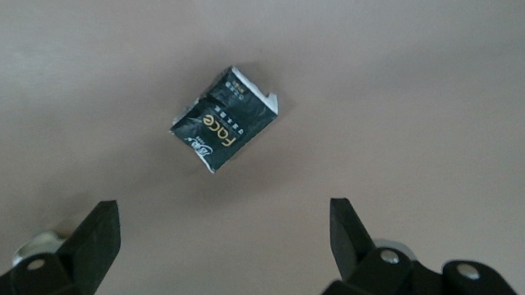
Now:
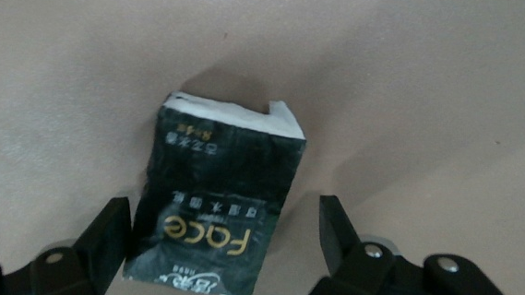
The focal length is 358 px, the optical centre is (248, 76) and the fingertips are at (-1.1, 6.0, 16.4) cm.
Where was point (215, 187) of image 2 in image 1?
[233, 112]
